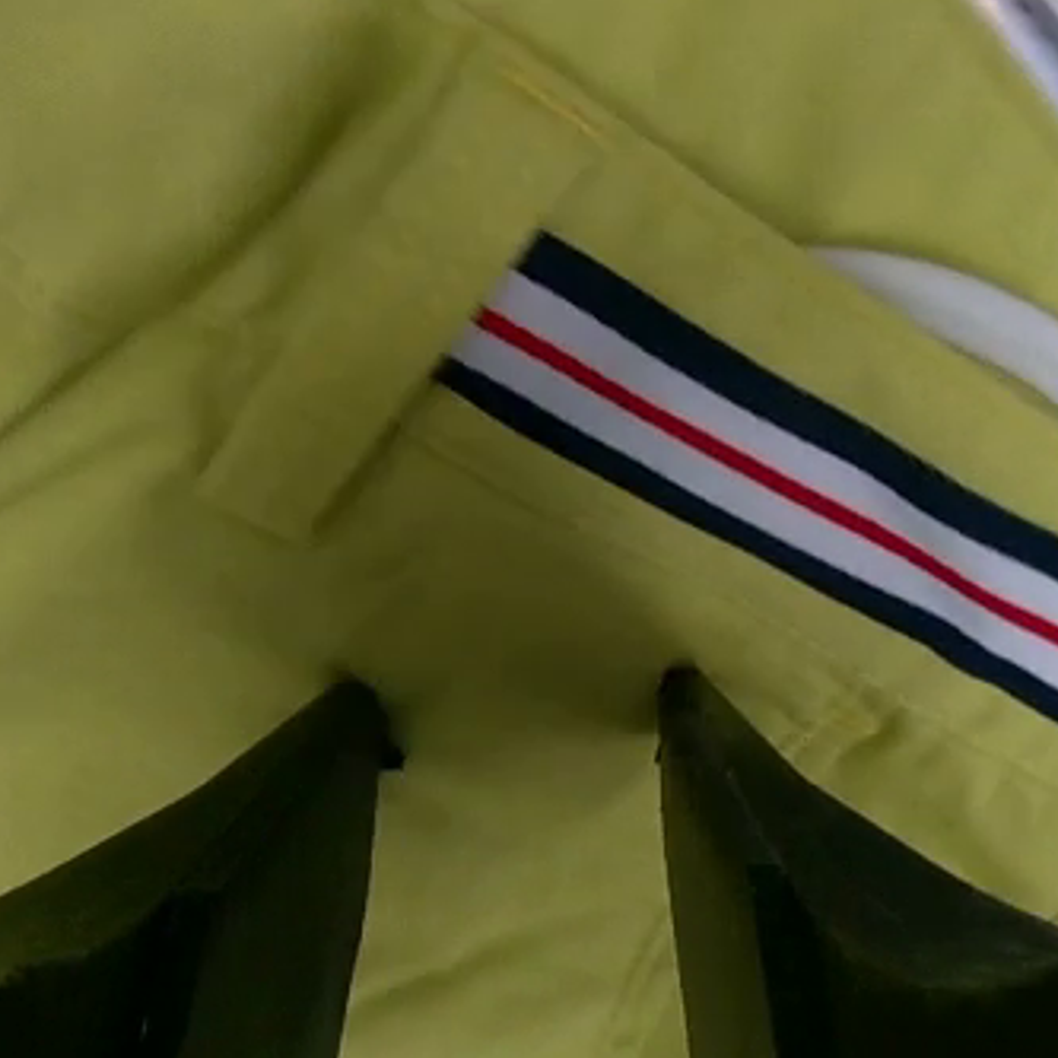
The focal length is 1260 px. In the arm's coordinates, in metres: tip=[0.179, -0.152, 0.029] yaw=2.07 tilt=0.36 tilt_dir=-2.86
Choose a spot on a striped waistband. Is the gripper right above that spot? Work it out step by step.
Striped waistband: pixel (872, 516)
Spot straight below the gripper: (515, 702)
Gap right in the picture ≈ 0.038 m
Gap up in the picture ≈ 0.026 m
Picture right, in the arm's axes = (cos(yaw), sin(yaw)) = (cos(2.07), sin(2.07)) = (-0.479, 0.878)
Picture up, in the arm's axes = (-sin(yaw), cos(yaw)) = (-0.878, -0.479)
Move = gap right · picture right + gap up · picture up = 0.038 · (-0.479, 0.878) + 0.026 · (-0.878, -0.479) = (-0.041, 0.021) m
New position = tip + move = (0.179, -0.152) + (-0.041, 0.021) = (0.138, -0.131) m
Length of the move = √((-0.041)² + 0.021²) = 0.046 m
Lined up (within 0.02 m)? 0.046 ≥ 0.02, so no
